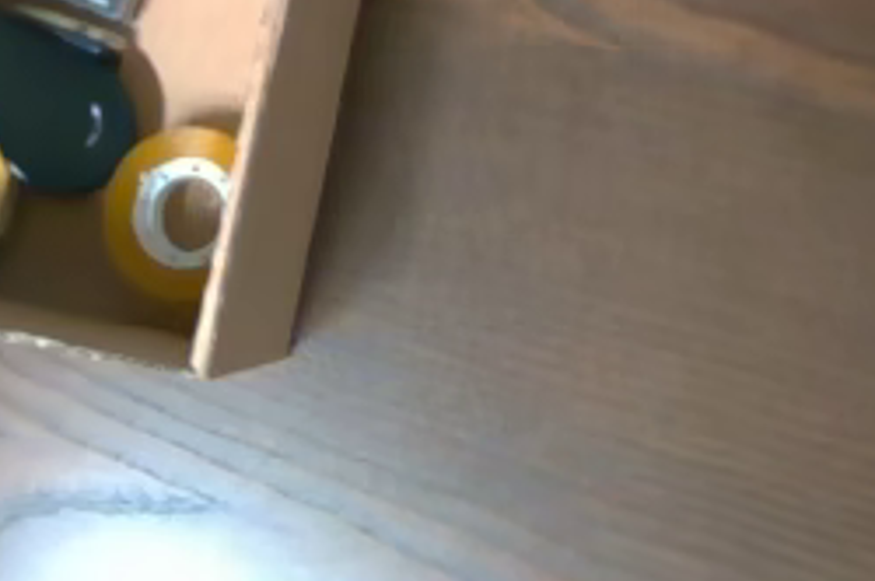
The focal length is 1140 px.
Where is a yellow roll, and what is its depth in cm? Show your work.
Pixel: (180, 155)
Edges: (140, 290), (186, 128)
Apparent size = sqrt((186 - 140)^2 + (290 - 128)^2) = 168 px
Physical size: about 5.4 cm
Depth = focal length * physical size / apparent size = 1140 * 5.4 / 168 = 36.6 cm
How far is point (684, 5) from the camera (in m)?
0.374
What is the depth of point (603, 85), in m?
0.374
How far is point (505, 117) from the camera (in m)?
0.376
